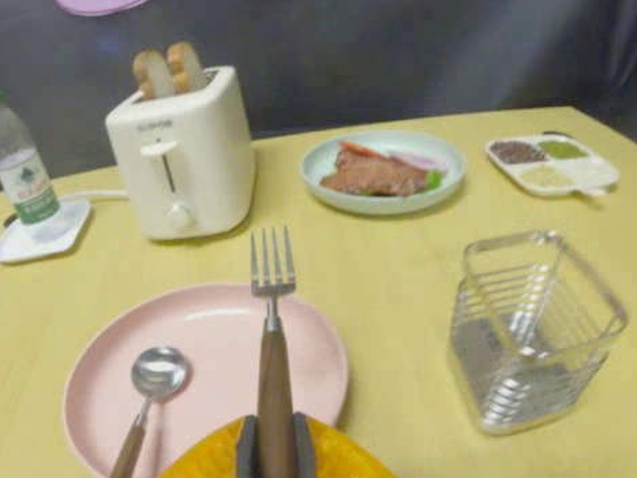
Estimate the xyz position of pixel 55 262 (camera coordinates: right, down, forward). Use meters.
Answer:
(-0.325, 0.033, 0.486)

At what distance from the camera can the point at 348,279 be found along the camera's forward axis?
413 millimetres

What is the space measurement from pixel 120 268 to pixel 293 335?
0.789 ft

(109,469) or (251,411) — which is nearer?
(109,469)

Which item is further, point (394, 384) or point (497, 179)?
point (497, 179)

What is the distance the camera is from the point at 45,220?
20.30 inches

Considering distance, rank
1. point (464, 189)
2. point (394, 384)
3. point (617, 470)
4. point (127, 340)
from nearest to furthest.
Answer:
point (617, 470), point (394, 384), point (127, 340), point (464, 189)

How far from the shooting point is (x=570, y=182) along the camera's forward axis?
487 millimetres

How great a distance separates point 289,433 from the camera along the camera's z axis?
126mm

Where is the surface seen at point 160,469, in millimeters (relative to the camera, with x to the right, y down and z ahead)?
(-101, 174, 244)

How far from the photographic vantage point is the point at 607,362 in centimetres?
28.1

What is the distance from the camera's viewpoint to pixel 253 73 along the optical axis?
759 mm

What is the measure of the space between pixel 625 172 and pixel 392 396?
1.666ft

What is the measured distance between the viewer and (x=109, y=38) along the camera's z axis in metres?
0.685

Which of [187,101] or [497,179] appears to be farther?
[497,179]

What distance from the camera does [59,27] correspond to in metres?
0.652

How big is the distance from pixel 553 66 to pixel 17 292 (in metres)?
0.993

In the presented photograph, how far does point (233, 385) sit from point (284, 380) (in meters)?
0.174

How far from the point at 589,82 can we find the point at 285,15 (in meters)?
0.631

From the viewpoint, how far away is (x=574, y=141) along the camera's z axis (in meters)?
0.581

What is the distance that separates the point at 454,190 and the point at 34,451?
53.5cm

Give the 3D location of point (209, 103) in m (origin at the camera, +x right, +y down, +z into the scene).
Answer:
(-0.105, -0.154, 0.411)

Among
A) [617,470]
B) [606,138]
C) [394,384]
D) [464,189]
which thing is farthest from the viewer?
[606,138]
